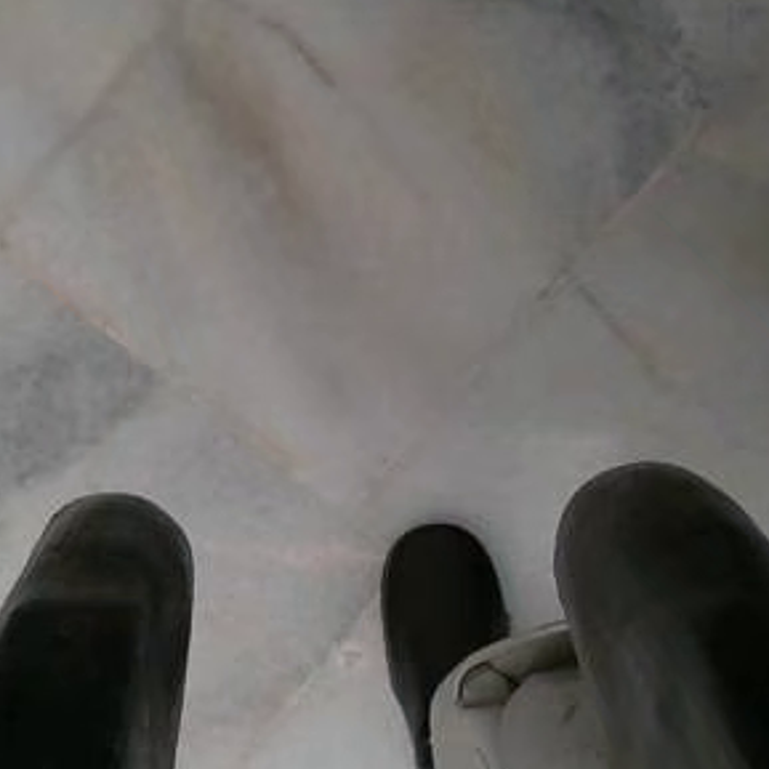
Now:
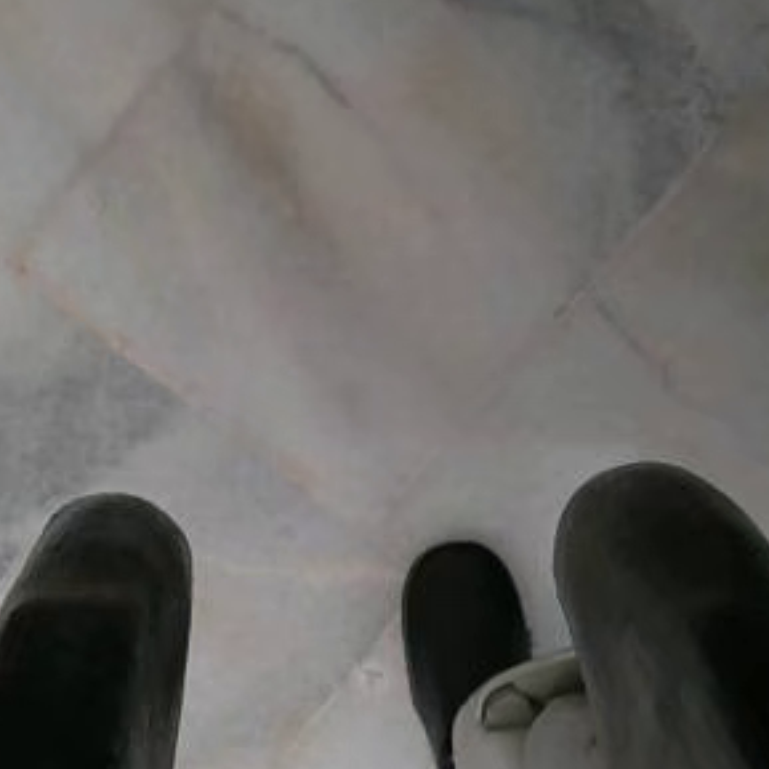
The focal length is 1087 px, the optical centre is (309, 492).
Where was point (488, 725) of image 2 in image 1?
[464, 703]
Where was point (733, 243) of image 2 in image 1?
[716, 229]
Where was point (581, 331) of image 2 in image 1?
[564, 315]
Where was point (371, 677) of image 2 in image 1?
[349, 657]
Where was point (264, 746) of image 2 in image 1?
[242, 726]
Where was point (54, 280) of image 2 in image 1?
[36, 256]
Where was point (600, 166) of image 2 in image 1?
[585, 149]
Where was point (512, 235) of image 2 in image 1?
[496, 218]
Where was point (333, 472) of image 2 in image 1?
[315, 453]
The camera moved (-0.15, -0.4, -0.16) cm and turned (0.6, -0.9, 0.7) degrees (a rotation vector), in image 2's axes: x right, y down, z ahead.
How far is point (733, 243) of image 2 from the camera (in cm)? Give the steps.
In image 1: (716, 229)
Lens distortion: small
With the camera's turn undone = (716, 229) rotated by (-0.6, 0.9, -0.7) degrees = (731, 234)
Shift in y = 234 − 243 = -9 px, too small to triangulate
Depth ≈ 62.0 cm
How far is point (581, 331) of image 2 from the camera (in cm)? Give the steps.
In image 1: (564, 315)
Lens distortion: small
With the camera's turn undone = (564, 315) rotated by (-0.6, 0.9, -0.7) degrees = (580, 323)
Shift in y = 323 − 331 = -8 px, too small to triangulate
Depth ≈ 62.6 cm
